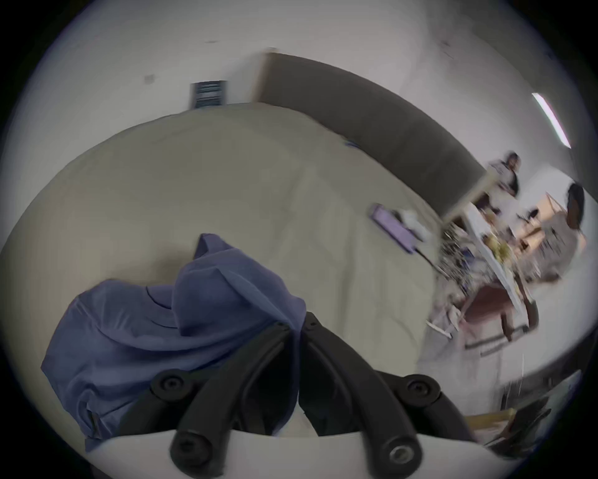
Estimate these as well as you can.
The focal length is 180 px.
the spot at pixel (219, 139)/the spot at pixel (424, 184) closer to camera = The spot at pixel (219, 139)
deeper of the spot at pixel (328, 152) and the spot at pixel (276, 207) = The spot at pixel (328, 152)
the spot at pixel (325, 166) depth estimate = 477 mm
